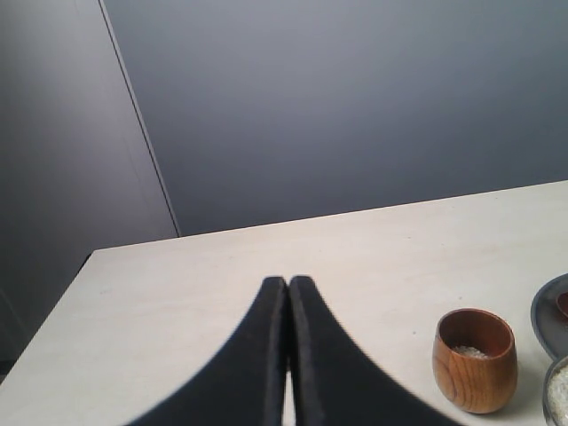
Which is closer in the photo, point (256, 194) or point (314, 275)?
point (314, 275)

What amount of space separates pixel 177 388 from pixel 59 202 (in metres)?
0.81

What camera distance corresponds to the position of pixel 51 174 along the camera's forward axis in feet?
3.62

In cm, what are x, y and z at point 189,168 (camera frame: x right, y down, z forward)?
(-23.0, -6.2, 108.3)

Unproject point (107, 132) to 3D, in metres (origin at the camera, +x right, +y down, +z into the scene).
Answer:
(-0.415, -0.144, 1.044)

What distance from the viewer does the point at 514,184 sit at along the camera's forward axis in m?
1.07

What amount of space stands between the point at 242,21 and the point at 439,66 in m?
0.43

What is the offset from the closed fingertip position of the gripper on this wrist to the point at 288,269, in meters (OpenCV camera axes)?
(0.008, 0.087, 0.560)

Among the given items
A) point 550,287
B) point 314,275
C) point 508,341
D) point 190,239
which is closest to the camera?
point 508,341

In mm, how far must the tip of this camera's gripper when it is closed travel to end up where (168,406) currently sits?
59

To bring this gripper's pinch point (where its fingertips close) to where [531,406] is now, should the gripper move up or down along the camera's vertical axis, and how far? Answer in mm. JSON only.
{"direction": "down", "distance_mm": 170}

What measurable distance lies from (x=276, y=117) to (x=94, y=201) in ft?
1.73

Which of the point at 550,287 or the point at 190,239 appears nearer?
the point at 550,287

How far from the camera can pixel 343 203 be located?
111.4 cm

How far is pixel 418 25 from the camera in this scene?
91.0 centimetres

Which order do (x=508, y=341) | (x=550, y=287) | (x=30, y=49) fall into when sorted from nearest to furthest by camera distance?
(x=508, y=341)
(x=550, y=287)
(x=30, y=49)

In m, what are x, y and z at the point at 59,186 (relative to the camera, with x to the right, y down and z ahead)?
(-0.567, -0.017, 1.119)

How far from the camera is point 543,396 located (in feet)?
1.18

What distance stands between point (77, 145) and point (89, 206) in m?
0.17

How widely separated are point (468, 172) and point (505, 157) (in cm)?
8.8

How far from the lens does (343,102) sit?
38.94 inches

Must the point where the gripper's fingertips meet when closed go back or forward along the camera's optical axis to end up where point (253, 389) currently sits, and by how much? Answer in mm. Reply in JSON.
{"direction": "back", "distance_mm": 52}

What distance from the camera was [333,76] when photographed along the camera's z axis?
3.160ft

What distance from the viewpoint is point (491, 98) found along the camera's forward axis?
3.200 ft

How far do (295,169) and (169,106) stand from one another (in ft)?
1.08

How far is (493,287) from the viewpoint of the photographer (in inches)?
22.31

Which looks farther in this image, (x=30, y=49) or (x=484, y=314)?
(x=30, y=49)
